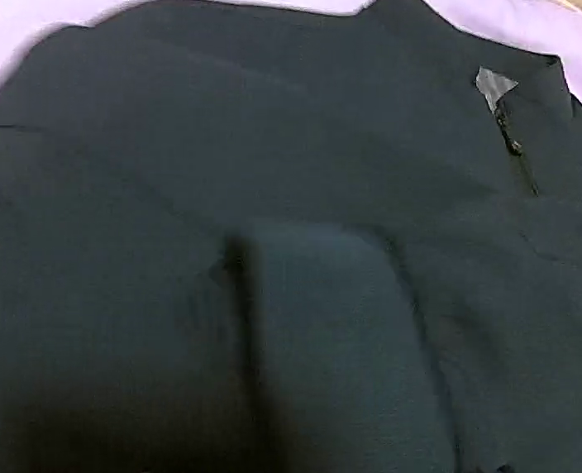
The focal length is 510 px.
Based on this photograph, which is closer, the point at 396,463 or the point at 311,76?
the point at 396,463

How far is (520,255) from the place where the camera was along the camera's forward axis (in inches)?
7.43

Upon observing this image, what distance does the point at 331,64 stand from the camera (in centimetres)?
27.5

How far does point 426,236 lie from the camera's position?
0.594 ft

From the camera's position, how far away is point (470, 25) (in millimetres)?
409

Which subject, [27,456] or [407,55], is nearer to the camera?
[27,456]

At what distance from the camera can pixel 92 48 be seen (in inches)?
8.60

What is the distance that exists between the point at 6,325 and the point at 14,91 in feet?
0.377

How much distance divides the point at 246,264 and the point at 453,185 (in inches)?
4.95

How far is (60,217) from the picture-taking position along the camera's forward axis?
139 mm

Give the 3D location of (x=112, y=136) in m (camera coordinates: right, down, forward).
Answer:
(-0.061, -0.036, 0.166)

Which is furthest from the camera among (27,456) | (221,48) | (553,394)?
(221,48)

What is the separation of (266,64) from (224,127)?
0.242 ft

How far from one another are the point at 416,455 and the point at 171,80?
17.3cm

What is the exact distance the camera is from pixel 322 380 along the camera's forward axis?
0.119m

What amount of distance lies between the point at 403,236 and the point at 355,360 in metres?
0.069

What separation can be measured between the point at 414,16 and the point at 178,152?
0.247 meters

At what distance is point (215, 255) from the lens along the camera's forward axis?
0.149m

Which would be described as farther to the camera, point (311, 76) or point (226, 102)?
point (311, 76)

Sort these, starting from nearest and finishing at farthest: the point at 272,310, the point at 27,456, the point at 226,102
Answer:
1. the point at 27,456
2. the point at 272,310
3. the point at 226,102

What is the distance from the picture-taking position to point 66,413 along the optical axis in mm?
108

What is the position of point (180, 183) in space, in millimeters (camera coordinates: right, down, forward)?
(-34, -17, 158)

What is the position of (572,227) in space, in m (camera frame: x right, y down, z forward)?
(0.145, -0.010, 0.237)
